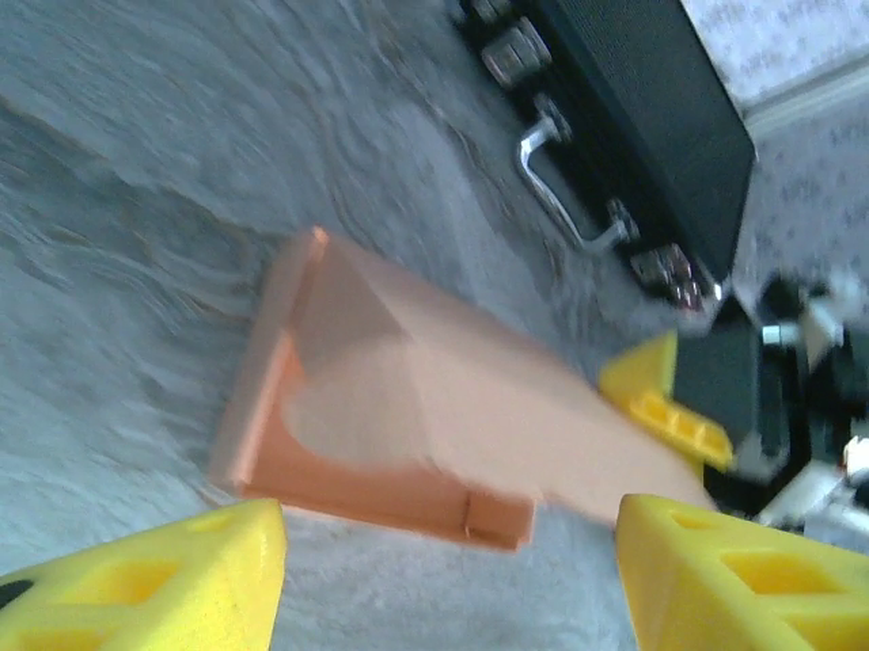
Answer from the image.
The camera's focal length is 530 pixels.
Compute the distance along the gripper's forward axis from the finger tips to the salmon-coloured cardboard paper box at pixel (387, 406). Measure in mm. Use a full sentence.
The remaining forward travel before the fingers are even with the salmon-coloured cardboard paper box at pixel (387, 406) is 30 millimetres.
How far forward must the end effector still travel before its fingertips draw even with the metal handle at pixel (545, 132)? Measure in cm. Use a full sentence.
The forward distance from the fingertips along the approach axis to the metal handle at pixel (545, 132) is 31.4 centimetres.
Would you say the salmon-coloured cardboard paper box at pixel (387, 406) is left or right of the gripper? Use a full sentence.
Compared with the jaws, the salmon-coloured cardboard paper box at pixel (387, 406) is off to the left.
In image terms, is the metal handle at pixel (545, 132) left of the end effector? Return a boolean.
false
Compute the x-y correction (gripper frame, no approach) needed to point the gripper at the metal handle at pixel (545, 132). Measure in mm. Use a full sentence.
The sideways and vertical offset from the gripper's axis to the metal handle at pixel (545, 132) is 65 millimetres right and 35 millimetres up.
